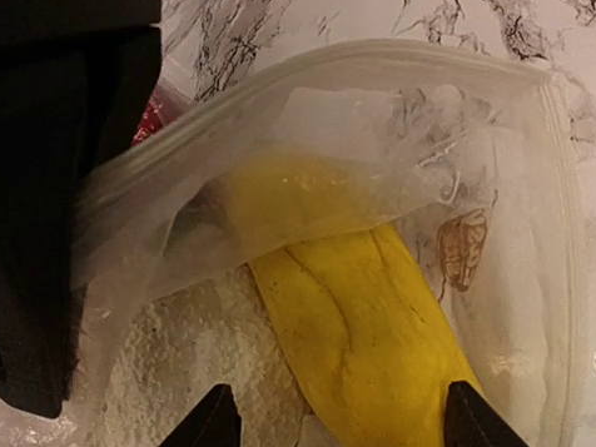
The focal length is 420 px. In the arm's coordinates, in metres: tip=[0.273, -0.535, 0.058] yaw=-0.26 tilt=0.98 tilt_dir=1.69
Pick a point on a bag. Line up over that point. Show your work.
Bag: pixel (450, 138)
Spot straight below the gripper: (356, 403)
Error right in the image ≈ 0.024 m
Error up in the image ≈ 0.092 m
Image right, in the arm's axes = (cos(yaw), sin(yaw)) = (cos(-0.26), sin(-0.26)) = (0.966, -0.257)
Image up, in the arm's axes = (-sin(yaw), cos(yaw)) = (0.257, 0.966)
Move = error right × image right + error up × image up = 0.024 × (0.966, -0.257) + 0.092 × (0.257, 0.966) = (0.047, 0.083) m
Goal = tip + move = (0.273, -0.535) + (0.047, 0.083) = (0.320, -0.452) m
Length of the move = √(0.047² + 0.083²) = 0.095 m
Lined up before the move (within 0.02 m)? 0.095 ≥ 0.02, so no
